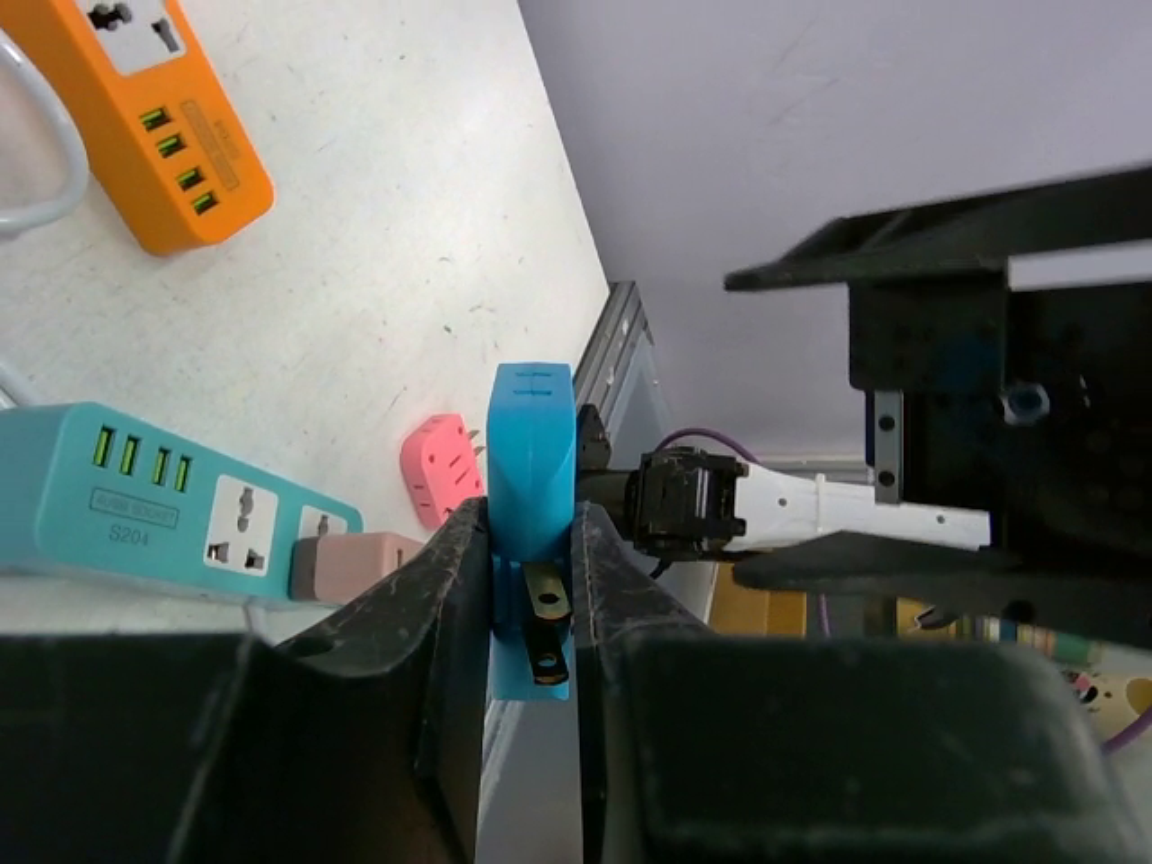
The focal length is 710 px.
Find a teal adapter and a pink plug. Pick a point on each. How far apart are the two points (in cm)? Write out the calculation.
Teal adapter: pixel (105, 494), depth ≈ 21.4 cm
Pink plug: pixel (438, 458), depth ≈ 42.8 cm
Gap in the image plane ≈ 6.5 cm
Depth gap = 42.8 − 21.4 = 21.4 cm
Distance = √(gap in the image plane² + depth gap²) = √(6.5² + 21.4²) = 22.4 cm
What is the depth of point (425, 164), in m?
0.45
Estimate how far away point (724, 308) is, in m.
0.79
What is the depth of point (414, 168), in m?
0.44
